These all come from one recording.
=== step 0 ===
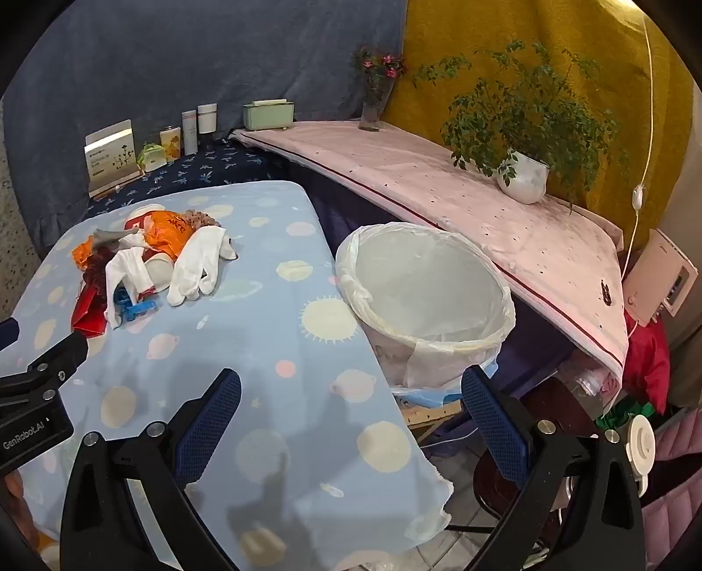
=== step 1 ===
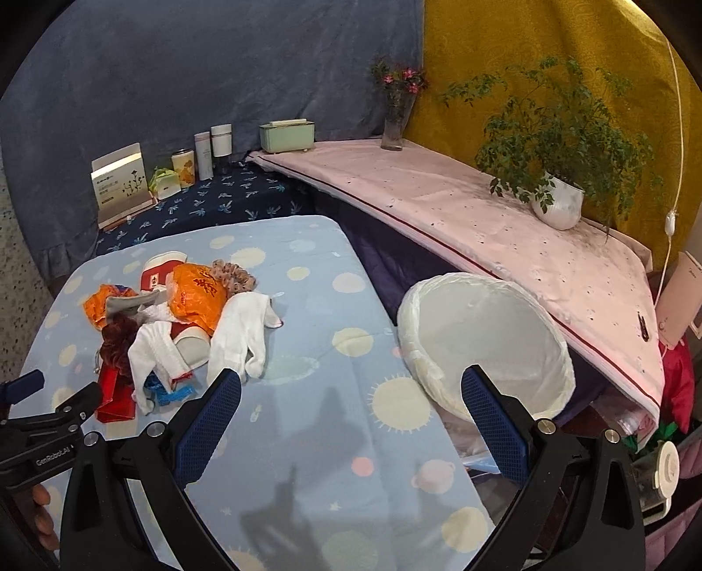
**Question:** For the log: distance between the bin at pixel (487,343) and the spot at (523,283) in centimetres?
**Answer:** 12.7 cm

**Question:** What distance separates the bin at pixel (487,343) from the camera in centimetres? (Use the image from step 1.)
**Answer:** 43.6 cm

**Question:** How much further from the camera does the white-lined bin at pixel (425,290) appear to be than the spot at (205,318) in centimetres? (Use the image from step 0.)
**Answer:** 22.1 cm

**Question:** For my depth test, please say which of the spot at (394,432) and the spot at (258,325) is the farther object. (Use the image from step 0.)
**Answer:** the spot at (258,325)

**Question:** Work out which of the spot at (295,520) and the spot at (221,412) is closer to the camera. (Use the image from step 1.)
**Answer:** the spot at (221,412)

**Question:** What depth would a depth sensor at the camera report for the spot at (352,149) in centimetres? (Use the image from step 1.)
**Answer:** 97.3 cm

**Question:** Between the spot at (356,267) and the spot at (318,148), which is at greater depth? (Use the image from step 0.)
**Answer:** the spot at (318,148)

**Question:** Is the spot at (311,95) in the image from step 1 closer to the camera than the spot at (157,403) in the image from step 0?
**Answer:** no

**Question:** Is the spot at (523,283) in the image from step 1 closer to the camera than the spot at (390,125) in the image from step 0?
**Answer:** yes

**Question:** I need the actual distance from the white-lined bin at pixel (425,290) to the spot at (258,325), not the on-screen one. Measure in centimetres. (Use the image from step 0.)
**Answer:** 32.3 cm

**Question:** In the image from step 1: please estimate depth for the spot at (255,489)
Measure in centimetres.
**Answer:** 17.8 cm

